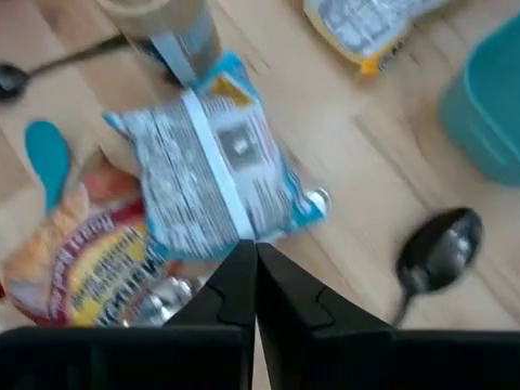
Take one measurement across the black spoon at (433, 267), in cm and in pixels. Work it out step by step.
Real size ≈ 4.1 cm
Edge pixels: (408, 239), (449, 285)
Size in the image = √((449 - 408)² + (285 - 239)²) = 62 px
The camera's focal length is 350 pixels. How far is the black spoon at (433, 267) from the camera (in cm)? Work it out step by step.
Depth = focal length × real size / size in the image = 350 × 4.1 / 62 = 23.1 cm
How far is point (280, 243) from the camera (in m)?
0.267
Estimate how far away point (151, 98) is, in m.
0.294
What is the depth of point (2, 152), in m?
0.311
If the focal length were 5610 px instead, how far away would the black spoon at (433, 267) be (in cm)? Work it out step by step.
Depth = focal length × real size / size in the image = 5610 × 4.1 / 62 = 371.0 cm
